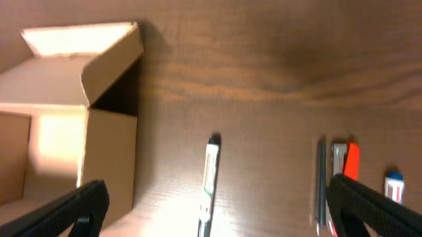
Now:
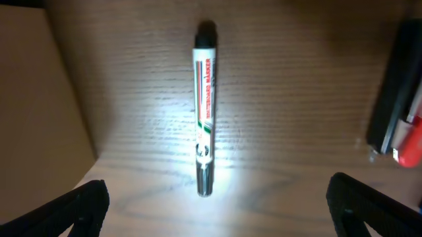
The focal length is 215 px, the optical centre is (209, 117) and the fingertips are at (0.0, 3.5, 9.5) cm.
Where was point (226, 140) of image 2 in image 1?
[221, 205]
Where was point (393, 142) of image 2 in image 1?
[326, 218]
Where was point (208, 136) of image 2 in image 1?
[208, 198]
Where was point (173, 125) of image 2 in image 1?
[188, 190]
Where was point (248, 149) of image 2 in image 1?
[235, 214]
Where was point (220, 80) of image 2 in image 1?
[220, 164]
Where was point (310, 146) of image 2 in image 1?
[278, 218]
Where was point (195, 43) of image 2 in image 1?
[208, 141]
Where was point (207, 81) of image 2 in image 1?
[212, 163]
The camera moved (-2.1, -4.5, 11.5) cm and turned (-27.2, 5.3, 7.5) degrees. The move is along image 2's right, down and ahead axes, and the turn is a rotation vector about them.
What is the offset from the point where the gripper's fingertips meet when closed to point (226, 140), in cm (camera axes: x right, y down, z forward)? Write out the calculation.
Same point in image 1: (221, 205)
Lens distortion: small
With the camera's turn undone = (221, 205) rotated by (27.2, -5.3, -7.5) degrees = (205, 98)
Disparity in y = 98 - 140 = -42 px
Pixels from centre = 98 - 117 = -19 px
Depth = (focal length * move down - pixels from centre * move ahead) / disparity = (215 * (-4.5) - (-19) * 11.5) / (-42) = (-967.5 - (-218.5)) / (-42) = -749 / (-42) = 17.8 cm
Right of the camera = (x - centre x) * depth / focal length = (226 - 209) * 17.8 / 215 = 1.4 cm
Down from the camera = (y - centre y) * depth / focal length = (140 - 117) * 17.8 / 215 = 1.9 cm
From the fingertips = (right, down, depth) - fingertips = (1.4, 1.9, 17.8) - (0.0, 3.5, 9.5) = (1.4, -1.6, 8.3) cm
Between the fingers? no
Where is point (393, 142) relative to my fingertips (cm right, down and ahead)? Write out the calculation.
Same point in image 1: (326, 218)
Lens distortion: small
With the camera's turn undone = (326, 218) rotated by (27.2, -5.3, -7.5) degrees = (298, 95)
Disparity in x = 298 - 393 = -95 px
Pixels from centre = 298 - 209 = 89 px
Depth = (focal length * move right - pixels from centre * move ahead) / disparity = (215 * (-2.1) - 89 * 11.5) / (-95) = (-451.5 - 1023.5) / (-95) = -1475 / (-95) = 15.5 cm
Right of the camera: about 13.5 cm
Down from the camera: about 1.8 cm
From the fingertips = (right, down, depth) - fingertips = (13.5, 1.8, 15.5) - (0.0, 3.5, 9.5) = (13.5, -1.7, 6.0) cm
Between the fingers? no
